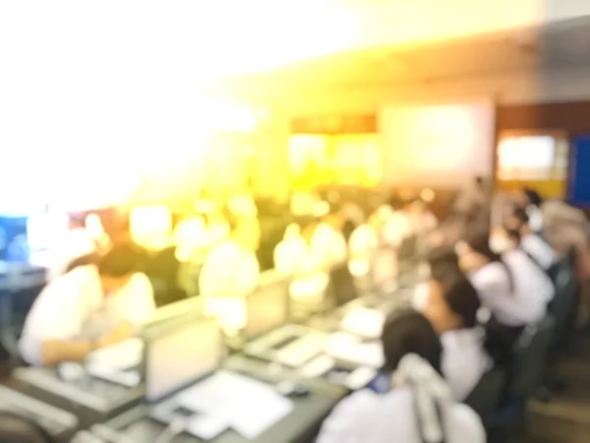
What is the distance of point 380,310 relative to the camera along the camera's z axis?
290cm

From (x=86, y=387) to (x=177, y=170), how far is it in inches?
63.1

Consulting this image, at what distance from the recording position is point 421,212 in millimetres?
3316

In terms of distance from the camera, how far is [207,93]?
3.52 m

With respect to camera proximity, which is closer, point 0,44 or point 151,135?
point 0,44

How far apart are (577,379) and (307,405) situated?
82.6 inches

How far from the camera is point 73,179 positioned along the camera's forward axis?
3008 mm

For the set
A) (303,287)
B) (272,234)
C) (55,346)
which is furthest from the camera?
(272,234)

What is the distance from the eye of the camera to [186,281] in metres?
3.35

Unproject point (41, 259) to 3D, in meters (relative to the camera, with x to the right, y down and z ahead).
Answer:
(-1.39, 0.21, 3.10)

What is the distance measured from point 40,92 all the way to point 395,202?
194 cm

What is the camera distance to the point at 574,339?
3.39m

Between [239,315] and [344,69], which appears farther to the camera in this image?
[344,69]

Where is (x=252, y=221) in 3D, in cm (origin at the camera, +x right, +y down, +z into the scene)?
(-27, 0, 361)

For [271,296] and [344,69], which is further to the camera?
[344,69]

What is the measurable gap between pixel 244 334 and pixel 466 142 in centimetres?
156

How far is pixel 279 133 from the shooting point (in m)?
3.25

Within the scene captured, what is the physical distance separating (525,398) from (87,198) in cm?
243

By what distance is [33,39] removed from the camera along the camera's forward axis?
7.88ft

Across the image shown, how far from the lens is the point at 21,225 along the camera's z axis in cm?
288

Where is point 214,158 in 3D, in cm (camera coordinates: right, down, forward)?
(-46, -36, 324)

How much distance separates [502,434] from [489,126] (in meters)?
1.62

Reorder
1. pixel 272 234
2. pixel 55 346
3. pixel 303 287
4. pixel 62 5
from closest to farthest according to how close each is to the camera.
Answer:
pixel 55 346 → pixel 62 5 → pixel 303 287 → pixel 272 234
